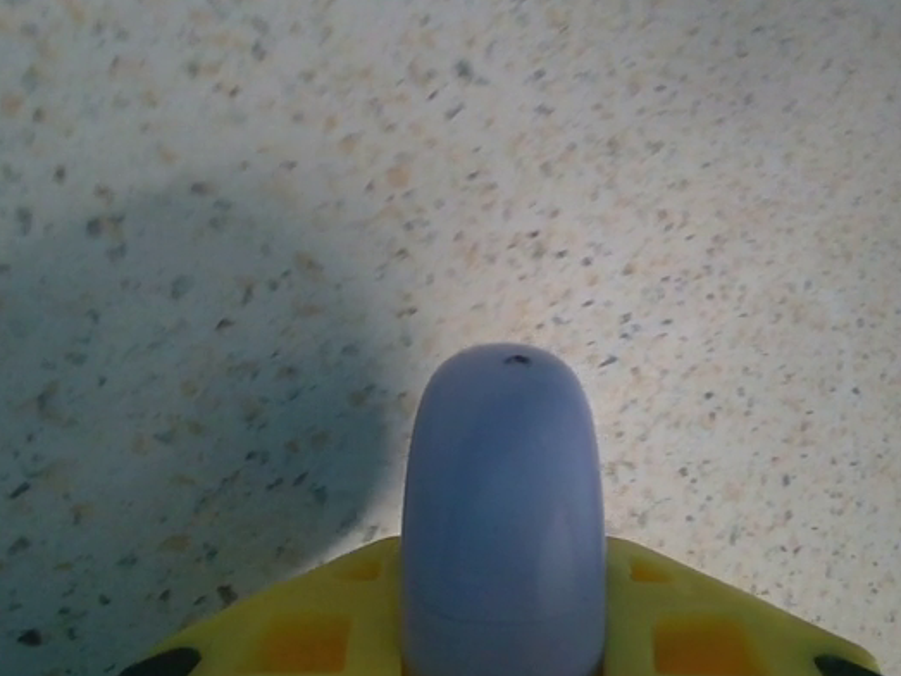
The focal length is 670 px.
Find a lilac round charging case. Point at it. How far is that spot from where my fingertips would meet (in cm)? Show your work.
Where the fingertips would meet: at (503, 578), depth ≈ 9.3 cm
Lilac round charging case: at (503, 523), depth ≈ 6.4 cm
Ahead = object depth − fingertip depth = 6.4 − 9.3 = -2.9 cm
Right of the fingertips ≈ 0.0 cm
Down from the fingertips ≈ -1.6 cm
Total distance = √(ahead² + right² + down²) = √((-2.9)² + 0.0² + (-1.6)²) = 3.3 cm
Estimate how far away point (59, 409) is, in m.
0.09
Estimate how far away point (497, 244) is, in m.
0.13
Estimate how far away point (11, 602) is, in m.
0.08
